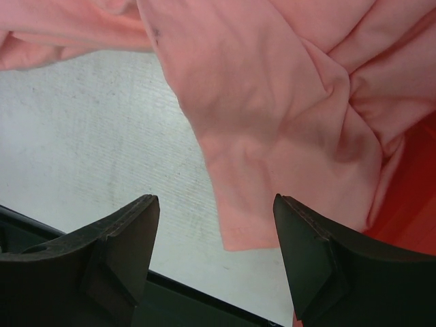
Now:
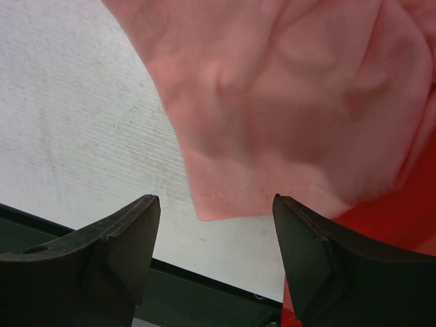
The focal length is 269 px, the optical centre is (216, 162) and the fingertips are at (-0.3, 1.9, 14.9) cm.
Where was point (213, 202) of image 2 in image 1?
[237, 236]
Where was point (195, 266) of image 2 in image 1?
[218, 292]
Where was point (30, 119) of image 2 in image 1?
[104, 169]
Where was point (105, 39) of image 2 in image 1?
[169, 119]
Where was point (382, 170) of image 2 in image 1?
[356, 213]
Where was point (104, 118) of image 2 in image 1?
[159, 170]
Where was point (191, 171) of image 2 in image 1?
[221, 210]
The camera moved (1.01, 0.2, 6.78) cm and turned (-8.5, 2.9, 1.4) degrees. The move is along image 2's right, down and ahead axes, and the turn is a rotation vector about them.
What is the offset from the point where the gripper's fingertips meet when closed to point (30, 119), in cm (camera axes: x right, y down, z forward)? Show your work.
Same point in image 1: (104, 169)
Lens distortion: small
Without the rotation = (104, 169) rotated by (8.5, -2.9, -1.4) degrees = (87, 132)
Shift in x = 87 - 30 = 57 px
Pixels from centre = 87 - 216 = -129 px
Depth = (focal length * move right - pixels from centre * move ahead) / shift = (269 * 1.01 - (-129) * 6.78) / 57 = (271.69 - (-874.62)) / 57 = 1146.31 / 57 = 20.1 cm
Right of the camera: about -14.1 cm
Down from the camera: about -3.3 cm
From the fingertips = (right, down, depth) - fingertips = (-14.1, -3.3, 20.1) - (-0.3, 1.9, 14.9) = (-13.8, -5.2, 5.2) cm
Is that point where the fingertips would close? no
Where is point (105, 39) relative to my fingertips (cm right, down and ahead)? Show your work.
Same point in image 1: (169, 119)
Lens distortion: small
Without the rotation = (169, 119) rotated by (8.5, -2.9, -1.4) degrees = (151, 77)
Shift in x = 151 - 105 = 46 px
Pixels from centre = 151 - 216 = -65 px
Depth = (focal length * move right - pixels from centre * move ahead) / shift = (269 * 1.01 - (-65) * 6.78) / 46 = (271.69 - (-440.7)) / 46 = 712.39 / 46 = 15.5 cm
Right of the camera: about -6.5 cm
Down from the camera: about -7.2 cm
From the fingertips = (right, down, depth) - fingertips = (-6.5, -7.2, 15.5) - (-0.3, 1.9, 14.9) = (-6.2, -9.1, 0.6) cm
Is that point where the fingertips would close? no
